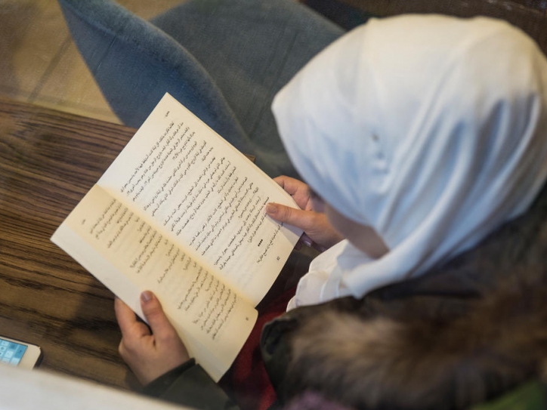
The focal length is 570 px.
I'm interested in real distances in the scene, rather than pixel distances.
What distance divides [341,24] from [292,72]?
6.7 inches

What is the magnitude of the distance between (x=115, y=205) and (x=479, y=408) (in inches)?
20.7

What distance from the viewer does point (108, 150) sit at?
39.0 inches

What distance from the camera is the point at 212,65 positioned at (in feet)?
4.44

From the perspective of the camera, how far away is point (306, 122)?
2.09 feet

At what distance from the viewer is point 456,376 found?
1.70ft

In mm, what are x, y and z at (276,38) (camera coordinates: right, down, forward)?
(8, -405, 1394)

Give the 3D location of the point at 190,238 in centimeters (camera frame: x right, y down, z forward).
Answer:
(-13, 5, 85)

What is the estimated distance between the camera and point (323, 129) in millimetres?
617

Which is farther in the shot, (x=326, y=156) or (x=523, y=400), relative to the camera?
(x=326, y=156)

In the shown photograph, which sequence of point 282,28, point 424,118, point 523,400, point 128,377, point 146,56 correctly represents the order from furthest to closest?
point 282,28 > point 146,56 > point 128,377 > point 424,118 > point 523,400

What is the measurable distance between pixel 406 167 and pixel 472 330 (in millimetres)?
167

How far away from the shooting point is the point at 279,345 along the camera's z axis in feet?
2.54

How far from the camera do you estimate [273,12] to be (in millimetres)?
1429

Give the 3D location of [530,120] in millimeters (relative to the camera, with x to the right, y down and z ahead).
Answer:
(254, -84, 579)

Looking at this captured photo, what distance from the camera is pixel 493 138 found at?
1.89ft

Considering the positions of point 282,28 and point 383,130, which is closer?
point 383,130

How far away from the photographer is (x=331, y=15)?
142cm

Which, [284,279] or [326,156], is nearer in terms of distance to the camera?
[326,156]

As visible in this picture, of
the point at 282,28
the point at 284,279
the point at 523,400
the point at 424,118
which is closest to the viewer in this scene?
the point at 523,400

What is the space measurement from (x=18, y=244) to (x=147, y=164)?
0.82ft

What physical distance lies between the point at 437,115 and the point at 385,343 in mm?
225

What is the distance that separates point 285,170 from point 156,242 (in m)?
0.41
